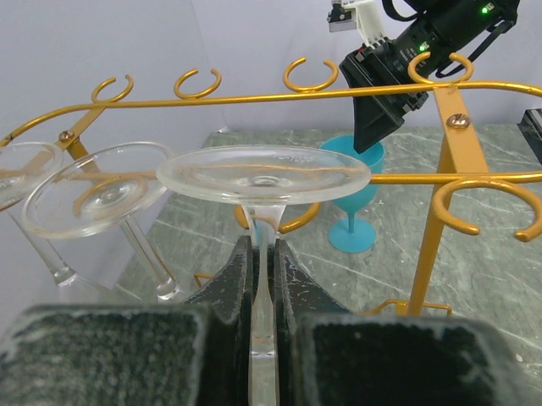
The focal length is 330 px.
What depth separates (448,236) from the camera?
51.2 cm

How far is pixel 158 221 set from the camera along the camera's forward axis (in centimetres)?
65.4

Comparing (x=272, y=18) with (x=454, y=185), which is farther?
(x=272, y=18)

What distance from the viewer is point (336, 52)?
2.367 feet

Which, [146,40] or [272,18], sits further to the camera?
[272,18]

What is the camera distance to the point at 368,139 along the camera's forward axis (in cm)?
41.7

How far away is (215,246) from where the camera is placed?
0.578 m

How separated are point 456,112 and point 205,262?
465mm

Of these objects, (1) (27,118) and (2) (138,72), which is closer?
(1) (27,118)

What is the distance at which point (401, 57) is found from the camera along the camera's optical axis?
365mm

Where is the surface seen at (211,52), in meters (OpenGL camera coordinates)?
(-0.140, 0.366, -0.787)

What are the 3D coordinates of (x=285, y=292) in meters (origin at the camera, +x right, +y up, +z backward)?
(0.004, -0.022, -0.083)

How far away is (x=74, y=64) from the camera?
0.454 m

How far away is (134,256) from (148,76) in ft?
1.079

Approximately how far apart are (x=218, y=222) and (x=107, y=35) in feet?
1.150

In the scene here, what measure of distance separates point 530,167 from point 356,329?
0.737m

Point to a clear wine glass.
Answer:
(264, 176)

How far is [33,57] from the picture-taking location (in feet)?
1.303
